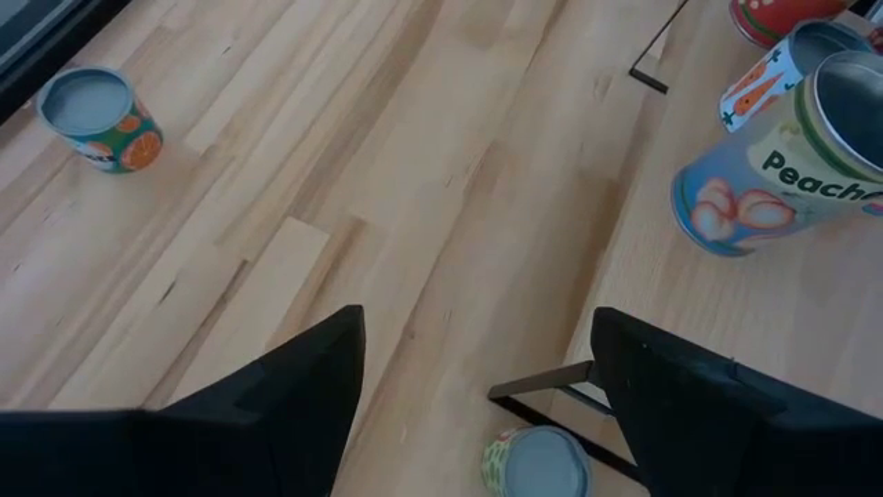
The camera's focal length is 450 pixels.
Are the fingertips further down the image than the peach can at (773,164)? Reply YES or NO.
YES

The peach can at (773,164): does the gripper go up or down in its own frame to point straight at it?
up

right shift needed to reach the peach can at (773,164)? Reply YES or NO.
YES

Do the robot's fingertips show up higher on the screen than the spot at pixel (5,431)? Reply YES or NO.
YES

